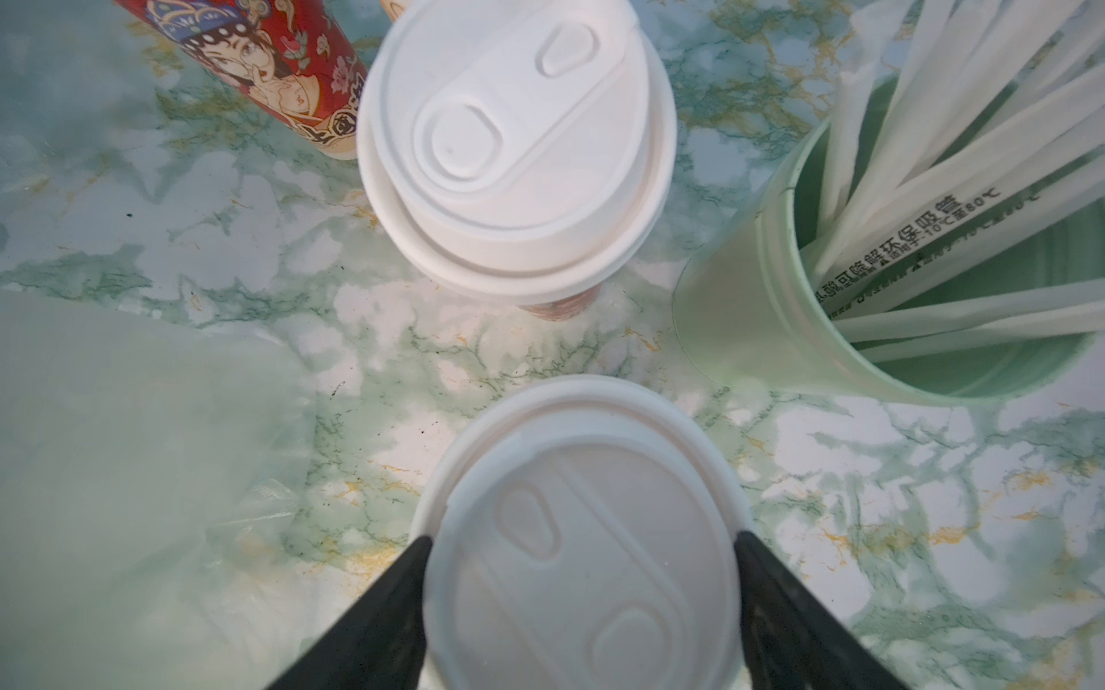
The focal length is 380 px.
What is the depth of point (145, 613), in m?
0.243
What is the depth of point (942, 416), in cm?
27.2
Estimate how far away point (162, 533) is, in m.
0.249
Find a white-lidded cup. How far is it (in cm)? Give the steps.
Location: (515, 133)
Edge pixels: (359, 159), (673, 159)
Span in pixels = 673 - 359 = 314 px
Actual span ≈ 8.4 cm
Depth = focal length * actual span / span in pixels = 380 * 8.4 / 314 = 10.2 cm
